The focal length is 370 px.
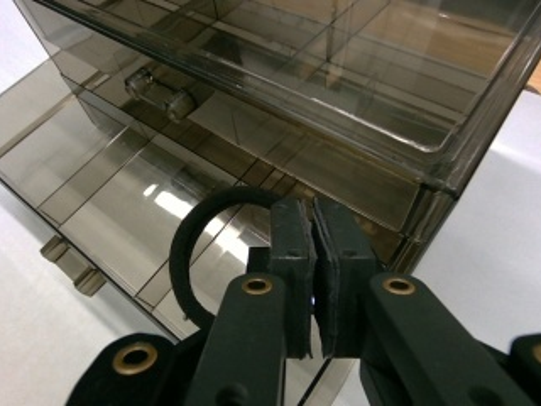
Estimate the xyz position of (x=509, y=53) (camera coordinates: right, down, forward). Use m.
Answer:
(0.080, -0.050, 0.121)

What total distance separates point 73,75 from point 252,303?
0.21 m

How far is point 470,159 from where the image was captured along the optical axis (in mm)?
96

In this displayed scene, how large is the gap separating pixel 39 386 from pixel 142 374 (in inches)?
6.42

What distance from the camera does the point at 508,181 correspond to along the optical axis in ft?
0.70

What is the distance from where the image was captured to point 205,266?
20.0cm

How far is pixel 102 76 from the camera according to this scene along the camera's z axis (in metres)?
0.20

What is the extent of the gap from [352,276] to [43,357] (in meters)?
0.18

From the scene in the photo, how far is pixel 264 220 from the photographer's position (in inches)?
8.37

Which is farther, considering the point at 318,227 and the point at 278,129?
the point at 278,129

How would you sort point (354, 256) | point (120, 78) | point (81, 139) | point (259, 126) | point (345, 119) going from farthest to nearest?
point (81, 139), point (120, 78), point (259, 126), point (345, 119), point (354, 256)

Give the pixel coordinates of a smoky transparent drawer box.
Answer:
(323, 93)

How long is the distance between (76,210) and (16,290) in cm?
5.5

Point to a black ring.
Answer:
[208, 246]

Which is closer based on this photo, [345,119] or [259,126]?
[345,119]

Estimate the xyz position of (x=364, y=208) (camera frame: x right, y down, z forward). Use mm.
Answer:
(32, 2, 124)

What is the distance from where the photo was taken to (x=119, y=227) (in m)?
0.22

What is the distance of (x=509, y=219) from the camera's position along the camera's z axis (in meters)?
0.20

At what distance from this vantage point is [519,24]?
134mm
